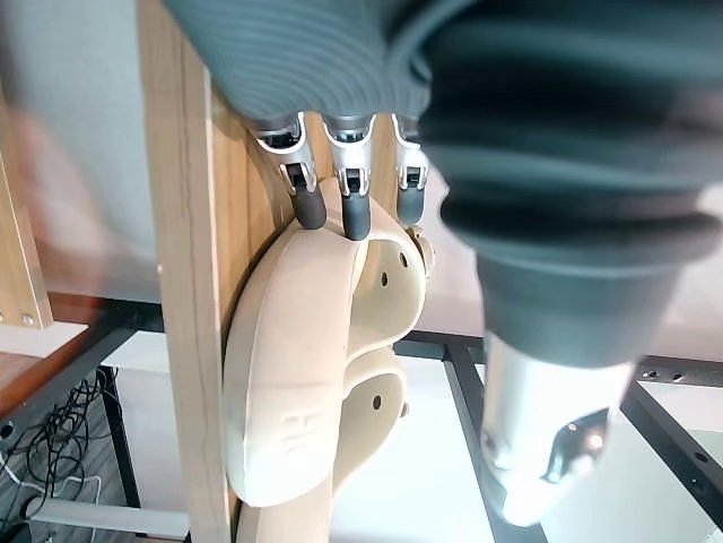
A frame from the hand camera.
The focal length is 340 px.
Relative to the camera, the spot at [232, 122] sits at a depth of 8.2 centimetres.
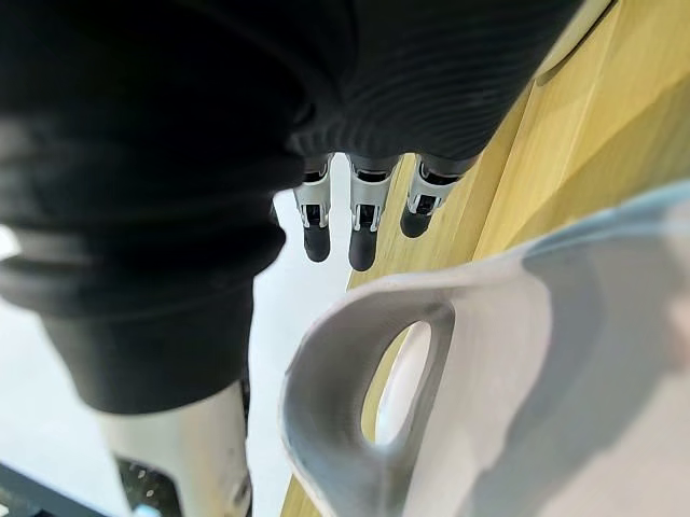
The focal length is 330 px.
Relative to the camera, the spot at [546, 130] sits at a depth of 14.9 centimetres.
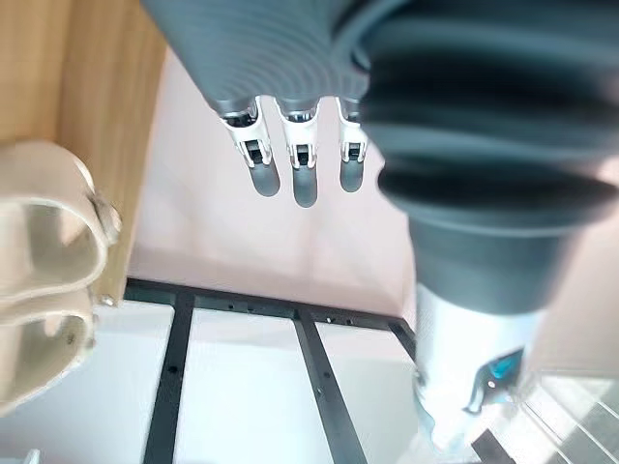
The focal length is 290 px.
Relative to the camera, the spot at [453, 384] sits at a depth of 6.8 centimetres.
